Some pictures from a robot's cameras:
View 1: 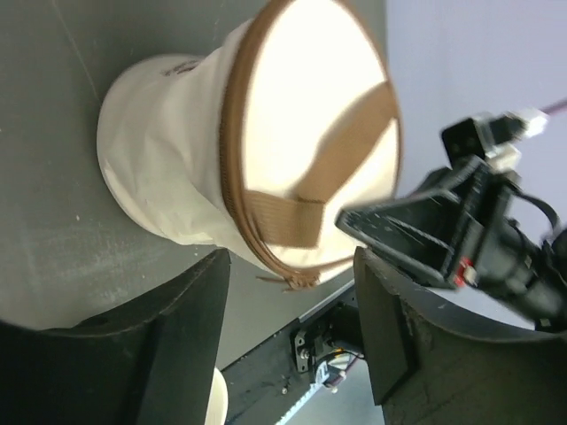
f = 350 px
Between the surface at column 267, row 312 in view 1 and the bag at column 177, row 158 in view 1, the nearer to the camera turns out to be the bag at column 177, row 158 in view 1.
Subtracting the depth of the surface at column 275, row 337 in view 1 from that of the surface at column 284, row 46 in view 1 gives -27.0 cm.
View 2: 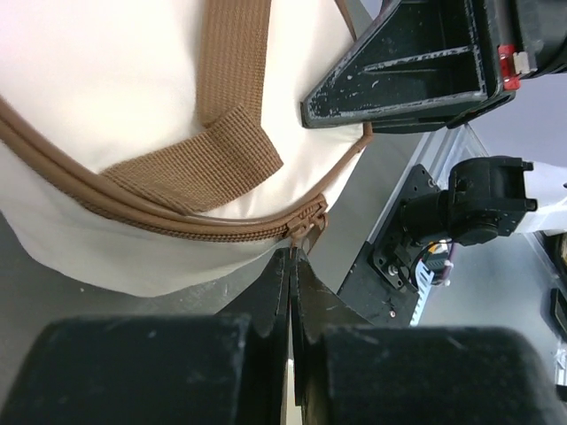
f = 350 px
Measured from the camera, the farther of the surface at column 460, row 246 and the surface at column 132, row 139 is the surface at column 460, row 246.
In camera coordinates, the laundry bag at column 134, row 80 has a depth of 11.8 cm.
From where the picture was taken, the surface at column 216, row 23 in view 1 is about 33.9 cm away.
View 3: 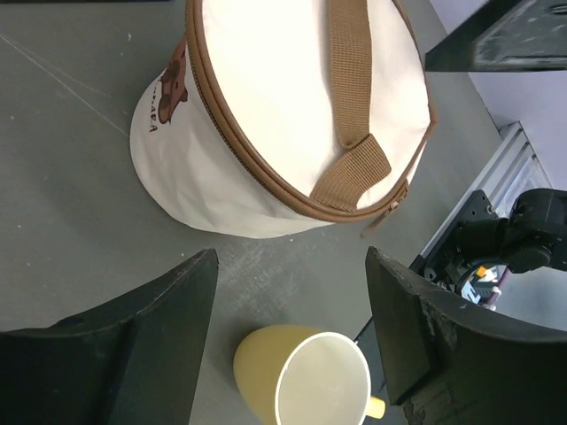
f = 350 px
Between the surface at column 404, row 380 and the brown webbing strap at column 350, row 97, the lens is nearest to the surface at column 404, row 380.
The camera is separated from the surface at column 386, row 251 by 42.7 cm.
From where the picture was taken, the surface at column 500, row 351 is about 5.2 cm away.
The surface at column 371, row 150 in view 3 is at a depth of 19.5 cm.
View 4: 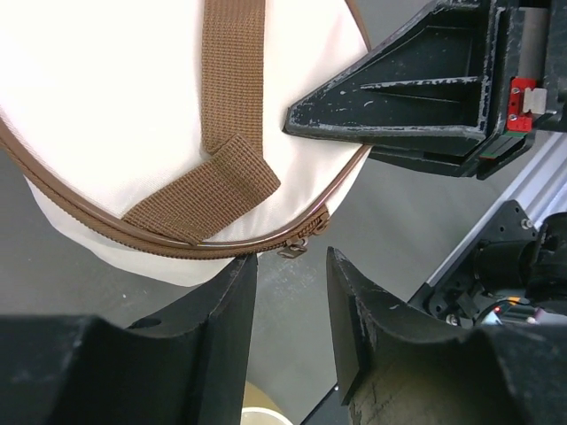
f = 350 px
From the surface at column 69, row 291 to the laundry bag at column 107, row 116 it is 20.0 cm.
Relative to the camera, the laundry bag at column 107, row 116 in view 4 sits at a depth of 12.4 cm.
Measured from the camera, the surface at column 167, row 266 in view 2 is 13.5 cm away.
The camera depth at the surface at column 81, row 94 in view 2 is 10.9 cm.
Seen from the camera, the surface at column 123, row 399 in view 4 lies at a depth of 4.2 cm.
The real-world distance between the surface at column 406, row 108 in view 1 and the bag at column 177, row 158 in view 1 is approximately 60.7 cm.
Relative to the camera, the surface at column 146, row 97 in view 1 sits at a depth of 21.3 cm.
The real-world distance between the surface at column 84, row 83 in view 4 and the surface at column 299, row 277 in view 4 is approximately 25.4 cm.
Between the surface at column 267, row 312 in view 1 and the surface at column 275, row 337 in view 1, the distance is 4.0 cm.
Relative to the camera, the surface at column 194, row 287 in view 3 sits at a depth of 11.4 cm.
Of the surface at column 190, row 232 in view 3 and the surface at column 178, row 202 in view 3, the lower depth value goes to the surface at column 178, row 202 in view 3.
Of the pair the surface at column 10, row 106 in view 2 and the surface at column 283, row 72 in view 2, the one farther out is the surface at column 283, row 72 in view 2.
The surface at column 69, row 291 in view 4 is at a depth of 26.6 cm.
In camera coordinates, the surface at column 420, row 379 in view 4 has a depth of 4.8 cm.
